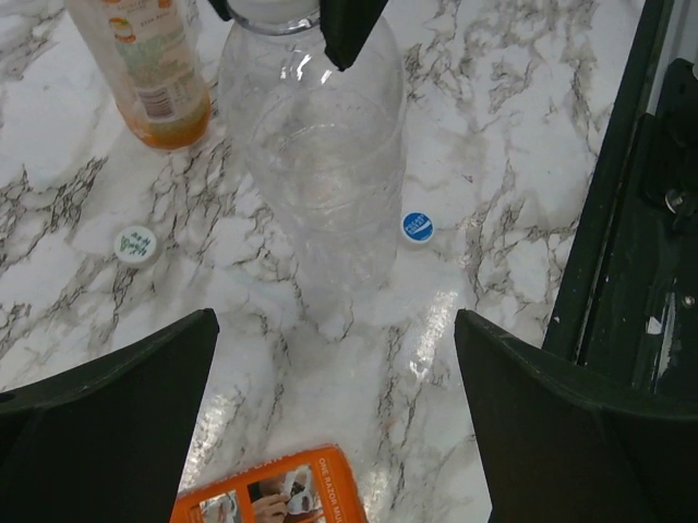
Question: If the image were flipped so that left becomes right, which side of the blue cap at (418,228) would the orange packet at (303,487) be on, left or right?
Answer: right

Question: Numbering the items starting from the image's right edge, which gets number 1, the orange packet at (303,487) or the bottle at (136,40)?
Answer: the orange packet

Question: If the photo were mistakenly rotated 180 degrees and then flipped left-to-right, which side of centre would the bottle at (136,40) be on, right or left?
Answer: left

